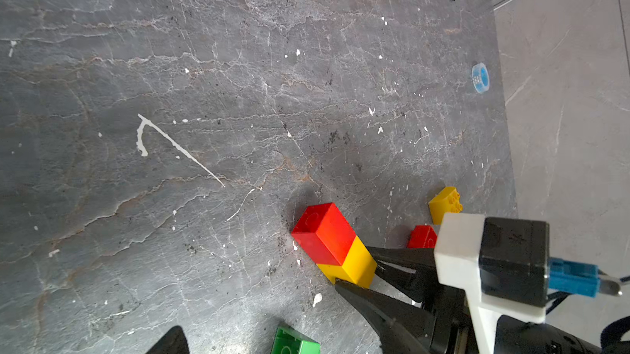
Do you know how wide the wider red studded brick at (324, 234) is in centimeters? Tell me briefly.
About 4.9 centimetres.
